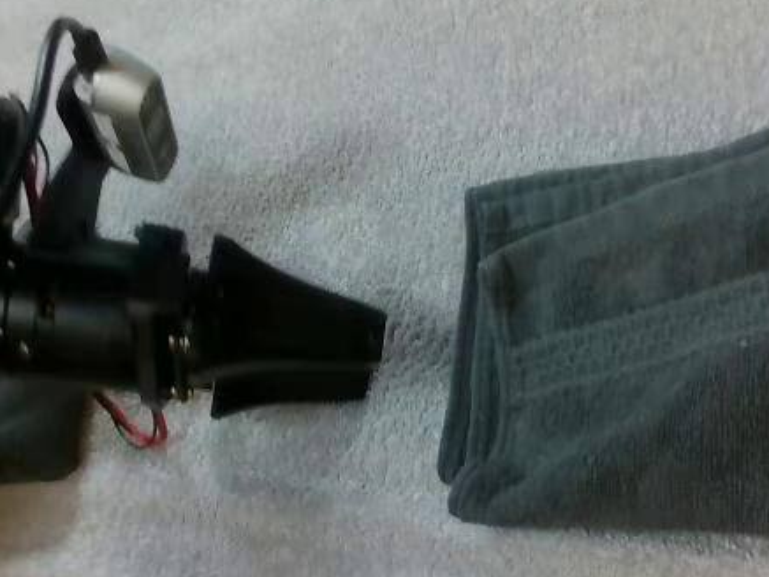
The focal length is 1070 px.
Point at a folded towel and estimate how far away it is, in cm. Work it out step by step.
Pixel: (659, 336)
Edge pixels: (640, 530), (654, 160)
Apparent span = √((654 − 640)² + (530 − 160)²) = 370 px
Actual span ≈ 14.9 cm
Depth = focal length × actual span ÷ apparent span = 1070 × 14.9 ÷ 370 = 43.1 cm
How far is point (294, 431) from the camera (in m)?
0.490
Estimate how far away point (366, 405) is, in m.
0.473
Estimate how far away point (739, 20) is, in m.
0.432
